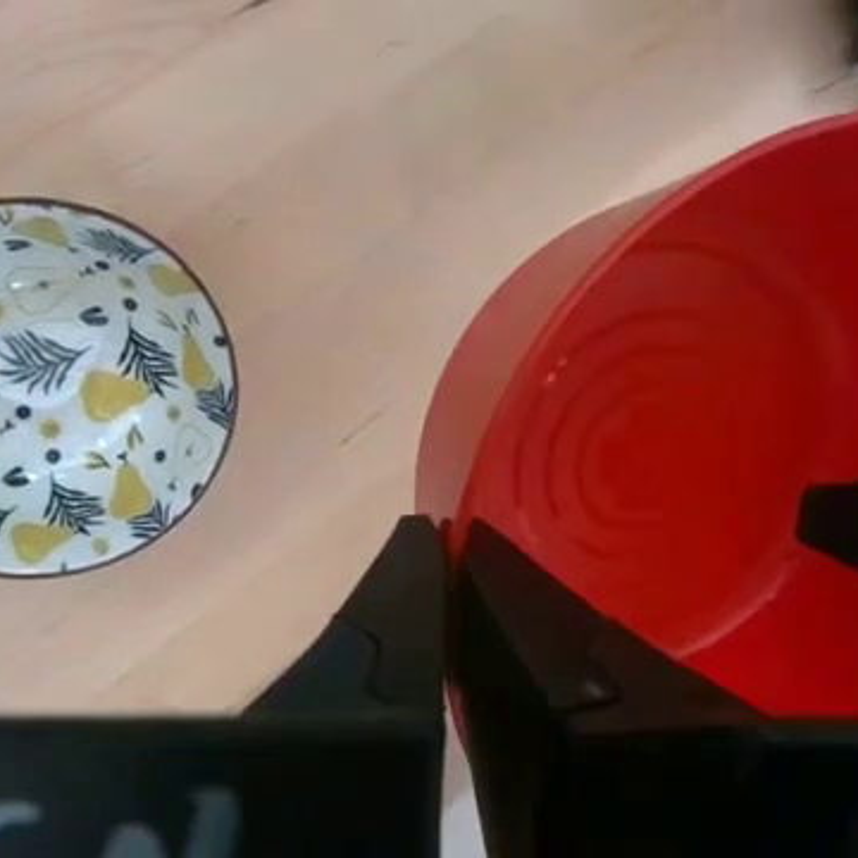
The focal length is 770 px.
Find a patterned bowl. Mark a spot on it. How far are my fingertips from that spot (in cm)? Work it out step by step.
Where the fingertips would meet: at (426, 561), depth ≈ 10.9 cm
Patterned bowl: at (27, 361), depth ≈ 27.4 cm
Forward = object depth − fingertip depth = 27.4 − 10.9 = 16.5 cm
Right of the fingertips ≈ -12.6 cm
Down from the fingertips ≈ -4.3 cm
Distance = √(forward² + right² + down²) = √(16.5² + (-12.6)² + (-4.3)²) = 21.2 cm
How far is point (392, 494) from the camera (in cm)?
35.5
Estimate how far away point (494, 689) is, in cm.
7.3
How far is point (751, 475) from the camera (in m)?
0.156
